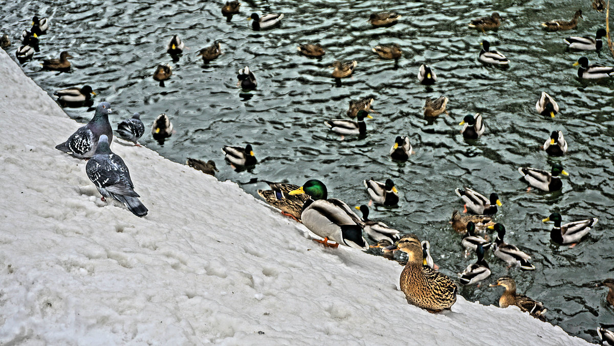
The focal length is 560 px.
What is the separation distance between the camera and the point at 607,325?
955cm

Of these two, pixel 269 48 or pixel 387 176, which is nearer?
pixel 387 176

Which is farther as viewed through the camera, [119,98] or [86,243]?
[119,98]

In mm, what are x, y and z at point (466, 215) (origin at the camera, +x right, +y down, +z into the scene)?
(3291, 872, 11547)

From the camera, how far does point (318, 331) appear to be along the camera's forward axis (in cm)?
546

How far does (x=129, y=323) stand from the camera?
4.78 meters

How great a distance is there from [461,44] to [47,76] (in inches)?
505

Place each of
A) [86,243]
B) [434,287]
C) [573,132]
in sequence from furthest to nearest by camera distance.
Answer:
[573,132] > [434,287] > [86,243]

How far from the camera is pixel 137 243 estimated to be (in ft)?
20.1

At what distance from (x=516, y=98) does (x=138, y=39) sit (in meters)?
12.0

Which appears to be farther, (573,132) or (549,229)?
(573,132)

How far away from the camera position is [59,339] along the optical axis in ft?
14.7

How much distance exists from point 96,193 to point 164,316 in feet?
9.39

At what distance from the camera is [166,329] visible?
4.80m

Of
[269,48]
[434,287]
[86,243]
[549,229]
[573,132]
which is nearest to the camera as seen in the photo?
[86,243]

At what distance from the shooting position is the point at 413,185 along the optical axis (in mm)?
12719

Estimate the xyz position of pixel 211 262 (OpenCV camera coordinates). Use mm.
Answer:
(-1051, 978, 6129)

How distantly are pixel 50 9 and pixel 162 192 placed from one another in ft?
52.1

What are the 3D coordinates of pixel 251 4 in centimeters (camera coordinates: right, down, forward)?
(-204, -620, 2056)

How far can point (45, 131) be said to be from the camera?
9.28 meters

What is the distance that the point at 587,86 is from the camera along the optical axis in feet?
50.4

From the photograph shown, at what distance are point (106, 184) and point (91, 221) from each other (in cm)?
58

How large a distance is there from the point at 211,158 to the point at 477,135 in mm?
6615
